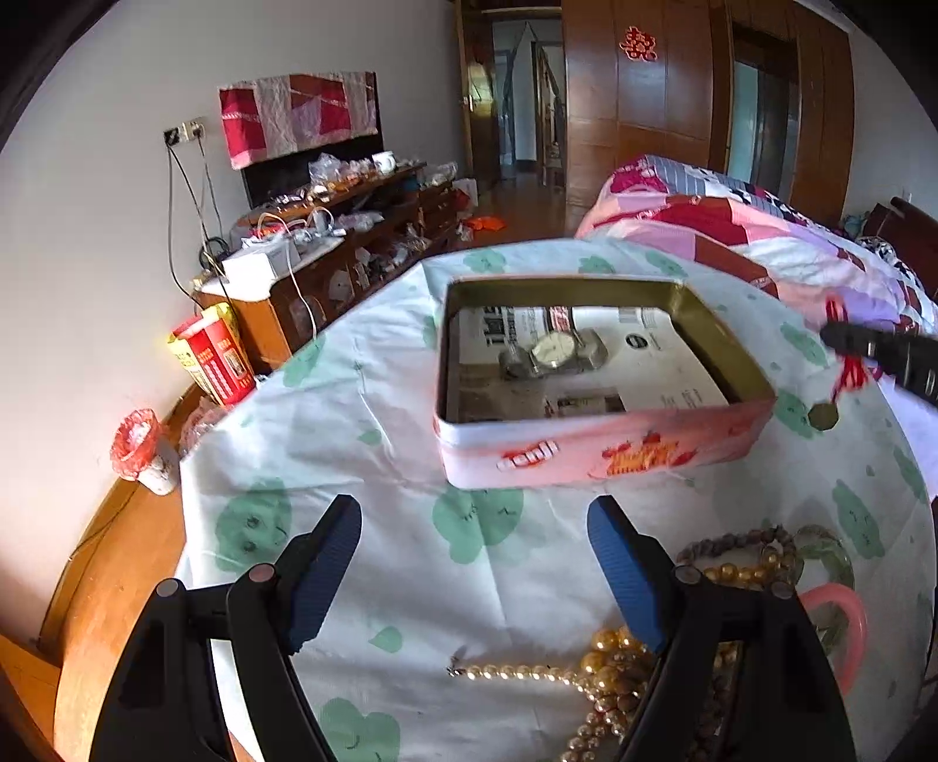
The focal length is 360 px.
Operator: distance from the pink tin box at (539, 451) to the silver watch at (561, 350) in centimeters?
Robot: 9.1cm
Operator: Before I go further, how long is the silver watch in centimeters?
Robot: 7.4cm
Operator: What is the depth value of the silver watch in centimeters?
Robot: 23.1cm
